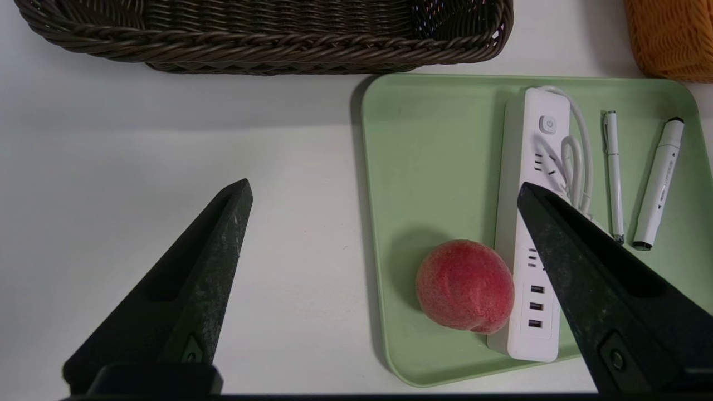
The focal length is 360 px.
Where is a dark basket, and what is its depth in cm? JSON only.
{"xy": [267, 38], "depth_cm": 21.0}
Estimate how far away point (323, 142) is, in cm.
31.1
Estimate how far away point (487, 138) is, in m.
0.343
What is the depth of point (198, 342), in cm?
7.9
